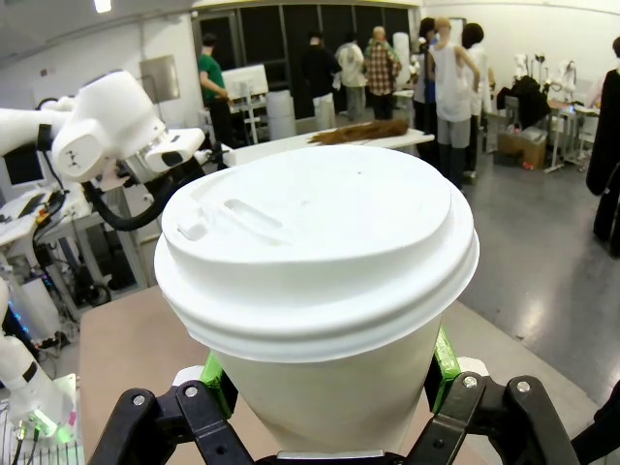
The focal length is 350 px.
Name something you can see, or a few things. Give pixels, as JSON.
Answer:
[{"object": "cup", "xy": [320, 282]}]

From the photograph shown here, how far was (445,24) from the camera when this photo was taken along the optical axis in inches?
94.00

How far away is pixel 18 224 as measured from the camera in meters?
1.73

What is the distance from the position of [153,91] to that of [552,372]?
646.5cm

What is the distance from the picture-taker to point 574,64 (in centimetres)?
320.4

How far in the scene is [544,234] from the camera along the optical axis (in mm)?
2491

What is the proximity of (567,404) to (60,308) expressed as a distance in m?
3.08

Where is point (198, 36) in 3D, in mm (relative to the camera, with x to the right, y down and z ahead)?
(-1986, -3607, 5319)

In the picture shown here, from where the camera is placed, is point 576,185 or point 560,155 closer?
point 576,185

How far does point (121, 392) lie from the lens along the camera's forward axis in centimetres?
59.7

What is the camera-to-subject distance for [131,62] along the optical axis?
4940mm

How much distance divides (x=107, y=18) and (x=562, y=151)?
7124mm

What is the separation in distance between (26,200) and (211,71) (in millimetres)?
2617

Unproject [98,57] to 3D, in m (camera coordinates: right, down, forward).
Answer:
(-3.543, -3.048, 4.586)

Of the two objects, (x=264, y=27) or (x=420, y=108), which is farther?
(x=264, y=27)

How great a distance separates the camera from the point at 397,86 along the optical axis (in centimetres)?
479.1

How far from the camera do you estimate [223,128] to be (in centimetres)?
413.8

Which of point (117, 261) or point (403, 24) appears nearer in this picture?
point (117, 261)
